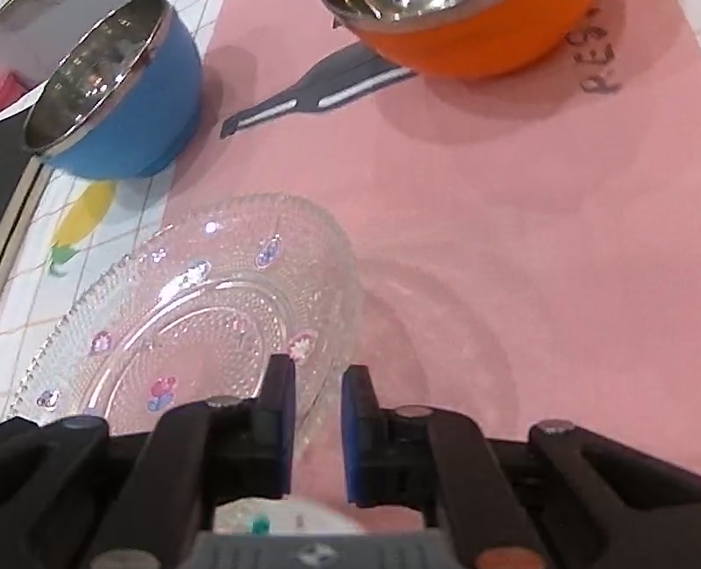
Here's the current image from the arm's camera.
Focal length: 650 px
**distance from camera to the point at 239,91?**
367 millimetres

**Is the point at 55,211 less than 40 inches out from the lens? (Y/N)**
Y

